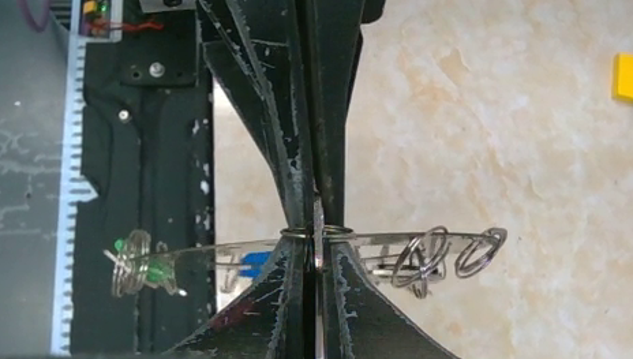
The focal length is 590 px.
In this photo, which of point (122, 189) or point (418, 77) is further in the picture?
point (418, 77)

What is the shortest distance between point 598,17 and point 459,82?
0.189m

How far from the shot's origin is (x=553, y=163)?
0.581 meters

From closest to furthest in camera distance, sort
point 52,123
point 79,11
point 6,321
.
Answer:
point 6,321 < point 52,123 < point 79,11

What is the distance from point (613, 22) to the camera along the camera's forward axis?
635mm

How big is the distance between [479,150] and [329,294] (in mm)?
501

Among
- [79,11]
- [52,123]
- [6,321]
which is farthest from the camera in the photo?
[79,11]

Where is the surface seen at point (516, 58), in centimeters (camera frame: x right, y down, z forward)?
(21.0, -12.8, 61.0)

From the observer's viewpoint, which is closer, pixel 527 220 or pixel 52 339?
pixel 52 339

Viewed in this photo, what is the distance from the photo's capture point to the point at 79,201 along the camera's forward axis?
20.32 inches

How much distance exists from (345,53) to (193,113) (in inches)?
17.05

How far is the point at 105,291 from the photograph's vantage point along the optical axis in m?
0.499

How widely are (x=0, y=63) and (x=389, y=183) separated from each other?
1.232 ft

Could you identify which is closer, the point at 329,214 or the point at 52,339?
the point at 329,214

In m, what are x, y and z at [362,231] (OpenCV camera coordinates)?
(0.042, 0.047, 0.542)

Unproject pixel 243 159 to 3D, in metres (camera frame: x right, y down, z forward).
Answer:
(-0.067, -0.019, 0.549)

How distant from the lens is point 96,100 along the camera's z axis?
54.2 centimetres

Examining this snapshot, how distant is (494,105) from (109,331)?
1.363 ft

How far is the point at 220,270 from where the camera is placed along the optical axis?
51.4cm

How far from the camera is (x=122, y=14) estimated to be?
56.9 cm

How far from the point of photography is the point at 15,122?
20.87 inches

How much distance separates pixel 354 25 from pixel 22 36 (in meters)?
0.513

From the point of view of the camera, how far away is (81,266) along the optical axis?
1.645ft
